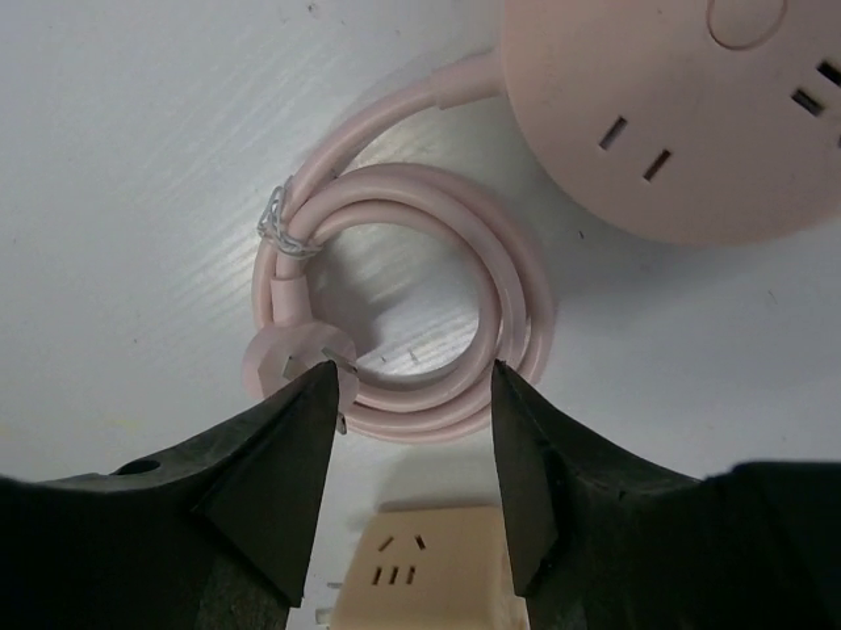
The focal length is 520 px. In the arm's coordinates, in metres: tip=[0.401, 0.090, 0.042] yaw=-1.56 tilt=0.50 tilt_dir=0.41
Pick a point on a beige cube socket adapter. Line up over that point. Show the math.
Beige cube socket adapter: pixel (430, 570)
Spot straight below the gripper: (435, 330)
Offset right in the image ≈ 0.005 m
Offset up in the image ≈ -0.076 m
Image right, in the arm's axes = (cos(yaw), sin(yaw)) = (cos(-1.56), sin(-1.56)) = (0.011, -1.000)
Image up, in the arm's axes = (-sin(yaw), cos(yaw)) = (1.000, 0.011)
Move = offset right * image right + offset up * image up = 0.005 * (0.011, -1.000) + (-0.076) * (1.000, 0.011) = (-0.076, -0.006) m
New position = tip + move = (0.401, 0.090) + (-0.076, -0.006) = (0.325, 0.084) m
Length of the move = sqrt((-0.076)^2 + (-0.006)^2) = 0.076 m
Already lined up (within 0.02 m)? 0.076 >= 0.02, so no
